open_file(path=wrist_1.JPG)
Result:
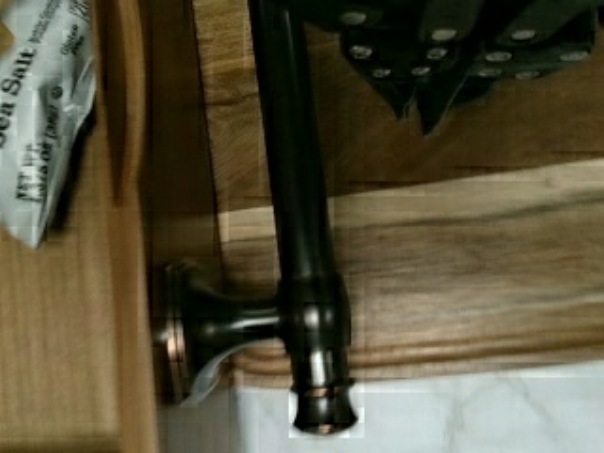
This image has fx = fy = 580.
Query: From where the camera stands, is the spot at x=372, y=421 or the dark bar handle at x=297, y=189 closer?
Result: dark bar handle at x=297, y=189
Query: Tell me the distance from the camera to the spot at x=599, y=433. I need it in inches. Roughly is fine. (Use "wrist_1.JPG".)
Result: 11
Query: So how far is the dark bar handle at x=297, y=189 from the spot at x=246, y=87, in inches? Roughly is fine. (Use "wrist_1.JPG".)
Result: 4
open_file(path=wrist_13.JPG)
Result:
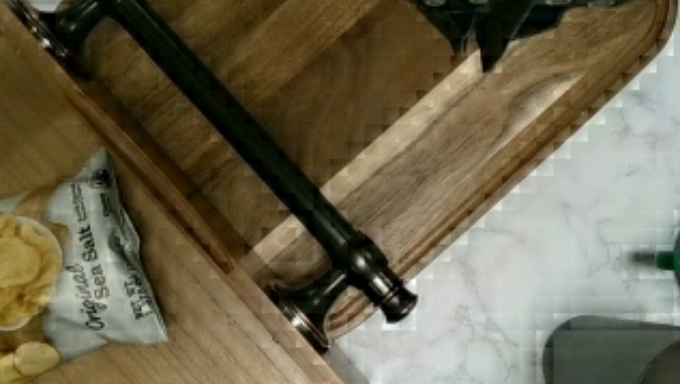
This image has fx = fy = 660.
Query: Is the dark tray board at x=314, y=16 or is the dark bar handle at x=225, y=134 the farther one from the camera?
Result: dark tray board
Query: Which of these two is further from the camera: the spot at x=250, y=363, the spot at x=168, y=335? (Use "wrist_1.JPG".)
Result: spot at x=250, y=363
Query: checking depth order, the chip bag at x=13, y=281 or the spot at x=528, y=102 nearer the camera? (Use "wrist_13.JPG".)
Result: chip bag at x=13, y=281
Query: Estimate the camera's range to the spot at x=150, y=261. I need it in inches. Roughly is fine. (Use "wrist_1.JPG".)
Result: 8
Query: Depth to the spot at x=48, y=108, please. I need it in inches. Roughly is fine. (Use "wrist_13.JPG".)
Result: 18
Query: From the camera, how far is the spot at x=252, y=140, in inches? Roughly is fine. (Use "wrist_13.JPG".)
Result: 16
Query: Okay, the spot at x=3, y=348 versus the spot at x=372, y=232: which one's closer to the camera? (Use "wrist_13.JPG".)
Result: spot at x=3, y=348
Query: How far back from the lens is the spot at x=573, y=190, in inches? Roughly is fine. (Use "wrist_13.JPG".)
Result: 19
